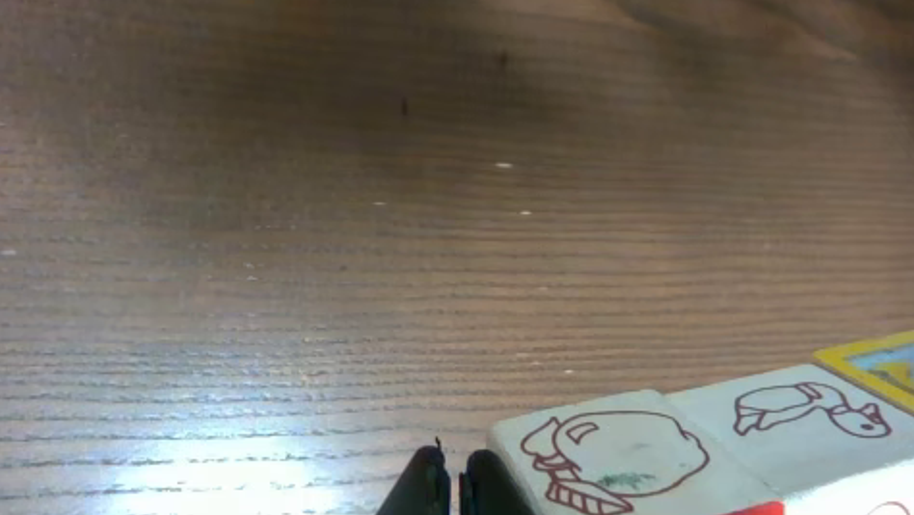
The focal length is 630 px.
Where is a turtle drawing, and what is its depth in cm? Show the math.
Position in the image: (616, 458)
Endpoints: (540, 472), (704, 451)
Apparent span = sqrt((704 - 540)**2 + (472 - 451)**2) = 165 px
Real span ~ 2.3 cm
Depth = focal length * real span / apparent span = 630 * 2.3 / 165 = 8.8 cm
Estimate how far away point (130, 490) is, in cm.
17.8
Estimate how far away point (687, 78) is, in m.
0.231
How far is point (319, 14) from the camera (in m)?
0.188
